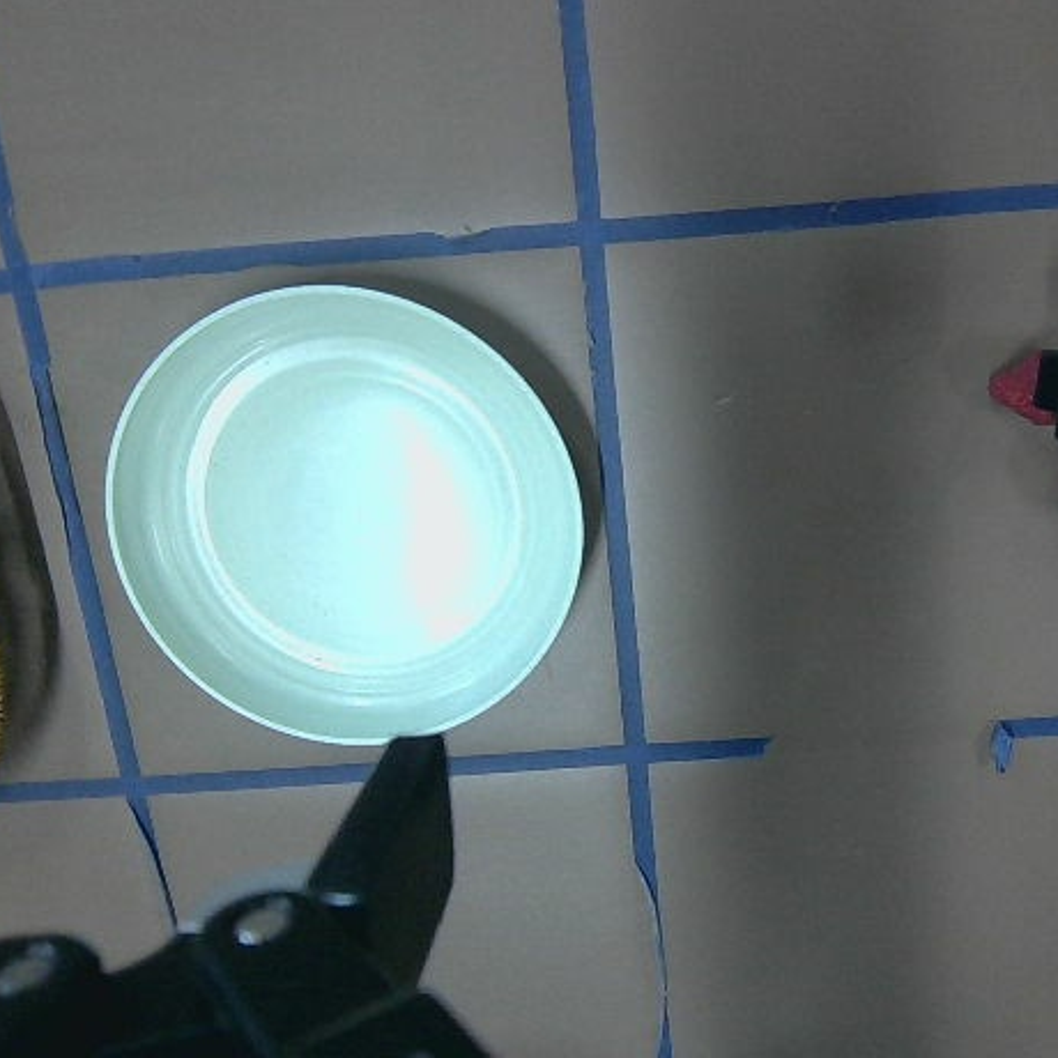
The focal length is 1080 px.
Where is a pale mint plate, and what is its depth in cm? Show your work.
Location: (343, 504)
Edge pixels: (171, 343), (514, 687)
Span in the image = sqrt((514 - 171)^2 + (687 - 343)^2) = 486 px
Physical span ≈ 19.8 cm
Depth = focal length * physical span / span in the image = 1080 * 19.8 / 486 = 44.0 cm
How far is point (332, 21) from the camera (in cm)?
41.5
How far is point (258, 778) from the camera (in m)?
0.503
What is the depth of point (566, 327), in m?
0.446
